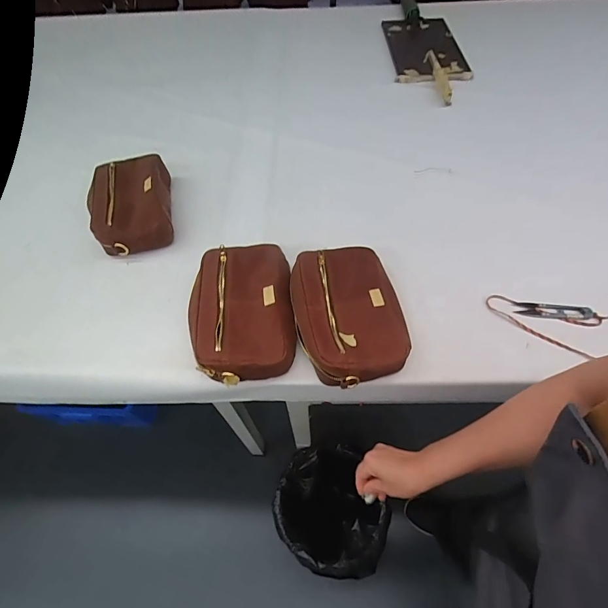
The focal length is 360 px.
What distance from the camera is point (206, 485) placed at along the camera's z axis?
5.891 feet

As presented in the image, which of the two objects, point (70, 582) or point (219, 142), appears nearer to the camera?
point (219, 142)

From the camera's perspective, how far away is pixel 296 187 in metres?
1.059

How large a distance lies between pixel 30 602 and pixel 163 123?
6.042 ft

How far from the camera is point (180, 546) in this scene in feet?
5.502

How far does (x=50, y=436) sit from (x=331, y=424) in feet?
4.652

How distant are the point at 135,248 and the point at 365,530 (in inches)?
31.44

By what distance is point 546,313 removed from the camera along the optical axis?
0.529m

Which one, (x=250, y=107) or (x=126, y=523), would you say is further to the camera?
(x=126, y=523)

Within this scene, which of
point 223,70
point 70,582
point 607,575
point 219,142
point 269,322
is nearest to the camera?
point 607,575

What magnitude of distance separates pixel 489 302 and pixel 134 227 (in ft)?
1.874

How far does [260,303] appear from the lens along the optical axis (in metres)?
0.500

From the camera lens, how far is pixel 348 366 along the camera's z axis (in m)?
0.439

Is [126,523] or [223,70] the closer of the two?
[223,70]

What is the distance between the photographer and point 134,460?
177.1 centimetres

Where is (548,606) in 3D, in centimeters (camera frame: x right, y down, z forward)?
(15.8, 19.6, 23.6)

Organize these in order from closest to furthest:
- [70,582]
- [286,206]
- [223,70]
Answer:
[223,70]
[286,206]
[70,582]

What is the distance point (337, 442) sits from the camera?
3.108 feet

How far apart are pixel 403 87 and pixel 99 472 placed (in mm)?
1962

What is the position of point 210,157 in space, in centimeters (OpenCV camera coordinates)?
(-26.9, -42.2, 105.0)

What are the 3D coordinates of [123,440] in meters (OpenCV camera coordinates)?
(-0.878, 0.664, 1.774)

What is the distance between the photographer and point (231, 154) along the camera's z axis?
1.022 meters

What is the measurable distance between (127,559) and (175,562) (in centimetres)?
20.5
